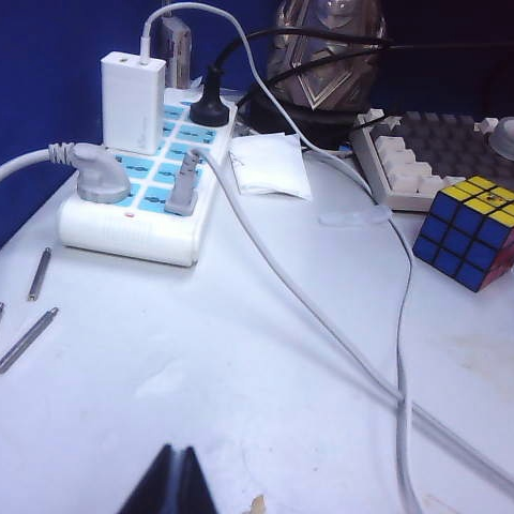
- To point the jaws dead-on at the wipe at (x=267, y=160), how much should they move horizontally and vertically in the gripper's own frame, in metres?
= 0.046 right / 0.066 down
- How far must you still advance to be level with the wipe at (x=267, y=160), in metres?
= 0.397
